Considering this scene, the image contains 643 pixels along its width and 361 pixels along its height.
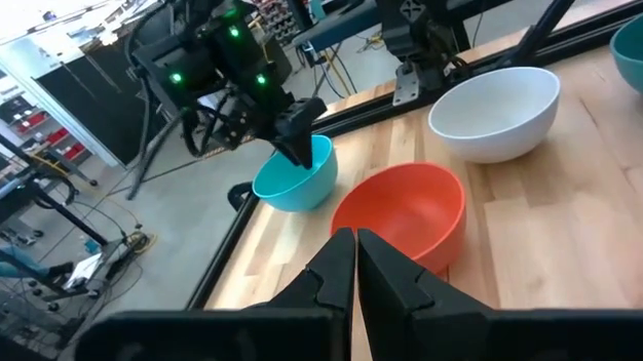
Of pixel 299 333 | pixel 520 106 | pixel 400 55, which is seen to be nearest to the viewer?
pixel 299 333

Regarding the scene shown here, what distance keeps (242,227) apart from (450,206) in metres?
0.383

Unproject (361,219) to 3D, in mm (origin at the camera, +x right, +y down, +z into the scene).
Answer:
(48, 48, 405)

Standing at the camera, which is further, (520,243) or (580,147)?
(580,147)

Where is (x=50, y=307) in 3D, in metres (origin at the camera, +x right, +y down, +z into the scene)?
(-2.123, 0.996, 2.583)

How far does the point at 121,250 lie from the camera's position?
2.920 meters

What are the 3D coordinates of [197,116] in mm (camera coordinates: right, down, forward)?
(-137, -71, 369)

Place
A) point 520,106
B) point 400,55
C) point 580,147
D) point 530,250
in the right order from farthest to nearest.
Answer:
point 400,55 → point 520,106 → point 580,147 → point 530,250

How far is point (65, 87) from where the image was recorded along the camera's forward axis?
426.5cm

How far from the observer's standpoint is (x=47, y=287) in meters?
2.584

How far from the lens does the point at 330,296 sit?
62 millimetres

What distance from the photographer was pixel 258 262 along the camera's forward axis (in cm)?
51.8

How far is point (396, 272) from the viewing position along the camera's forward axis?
73 mm

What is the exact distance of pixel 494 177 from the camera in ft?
1.332

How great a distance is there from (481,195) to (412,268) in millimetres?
366

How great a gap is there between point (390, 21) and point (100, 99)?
16.863 ft

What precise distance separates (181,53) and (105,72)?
202.86 inches

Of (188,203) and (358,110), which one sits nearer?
(358,110)

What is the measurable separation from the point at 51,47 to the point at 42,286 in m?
3.111

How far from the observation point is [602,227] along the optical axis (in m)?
0.300

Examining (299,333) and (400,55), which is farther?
(400,55)

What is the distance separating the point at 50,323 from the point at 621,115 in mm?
3228

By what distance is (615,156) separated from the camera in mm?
346
